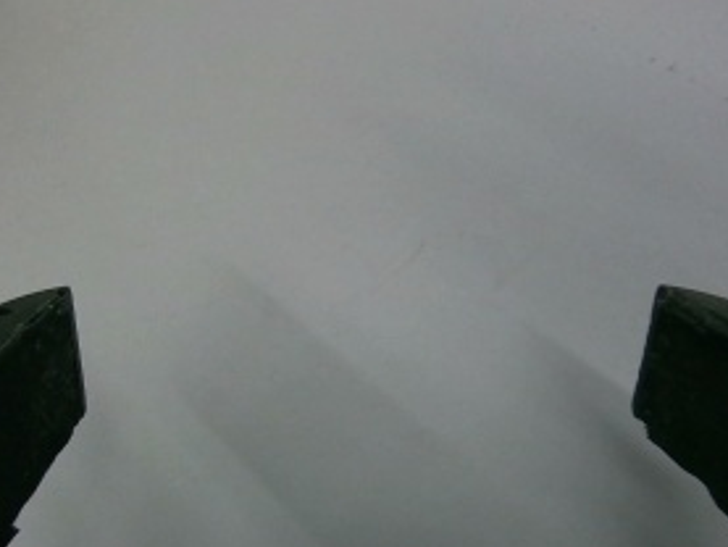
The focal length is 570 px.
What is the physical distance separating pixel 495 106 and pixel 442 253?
4.5cm

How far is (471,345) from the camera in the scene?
12.1cm

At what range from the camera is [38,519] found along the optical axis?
10.8 centimetres

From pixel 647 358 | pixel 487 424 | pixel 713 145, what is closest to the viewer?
pixel 647 358

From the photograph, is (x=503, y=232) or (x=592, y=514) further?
(x=503, y=232)

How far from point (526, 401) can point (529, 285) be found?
0.025m

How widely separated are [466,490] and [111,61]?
0.493 feet

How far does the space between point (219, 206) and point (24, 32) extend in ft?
0.329

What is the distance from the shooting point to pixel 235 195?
5.50 inches

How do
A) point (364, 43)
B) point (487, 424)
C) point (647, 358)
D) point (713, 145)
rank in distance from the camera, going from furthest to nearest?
point (364, 43), point (713, 145), point (487, 424), point (647, 358)

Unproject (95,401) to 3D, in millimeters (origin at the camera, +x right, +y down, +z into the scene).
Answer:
(-58, 28, 118)

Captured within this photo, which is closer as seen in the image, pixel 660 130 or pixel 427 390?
pixel 427 390

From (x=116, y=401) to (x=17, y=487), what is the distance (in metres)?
0.054

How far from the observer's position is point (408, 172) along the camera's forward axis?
0.140 metres

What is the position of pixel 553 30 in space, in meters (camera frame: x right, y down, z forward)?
(0.050, -0.066, 0.158)

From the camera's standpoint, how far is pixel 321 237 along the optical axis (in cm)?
13.3

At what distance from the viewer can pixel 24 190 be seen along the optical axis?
144 millimetres

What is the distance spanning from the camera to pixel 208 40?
0.164 metres

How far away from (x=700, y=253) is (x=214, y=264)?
0.347ft

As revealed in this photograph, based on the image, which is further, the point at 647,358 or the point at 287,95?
the point at 287,95

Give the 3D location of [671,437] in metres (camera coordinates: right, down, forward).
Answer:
(0.043, 0.023, 0.086)

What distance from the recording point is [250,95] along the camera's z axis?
154 mm

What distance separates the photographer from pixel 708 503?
0.107 metres
